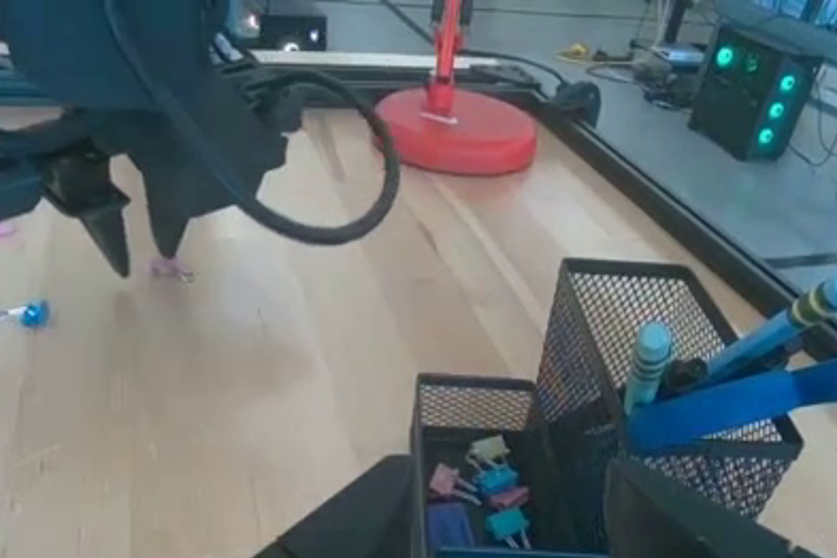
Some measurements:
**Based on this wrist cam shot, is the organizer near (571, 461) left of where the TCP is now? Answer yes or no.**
no

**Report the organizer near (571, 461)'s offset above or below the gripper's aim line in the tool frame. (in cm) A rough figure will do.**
Move 7 cm down.

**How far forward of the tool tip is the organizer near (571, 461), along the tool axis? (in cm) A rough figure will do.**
16 cm along the approach axis.

